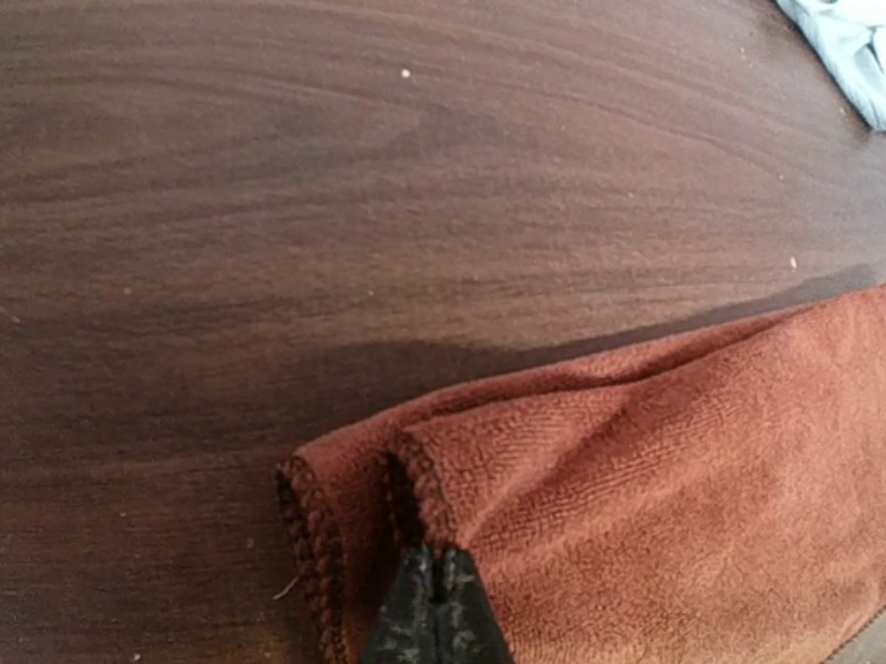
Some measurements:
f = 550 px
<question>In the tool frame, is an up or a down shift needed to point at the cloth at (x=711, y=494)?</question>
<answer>down</answer>
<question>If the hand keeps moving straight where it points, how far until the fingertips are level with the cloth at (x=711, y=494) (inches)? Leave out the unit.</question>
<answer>1.6</answer>
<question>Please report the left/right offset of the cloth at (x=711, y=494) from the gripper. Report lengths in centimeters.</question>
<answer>8.1 to the right</answer>
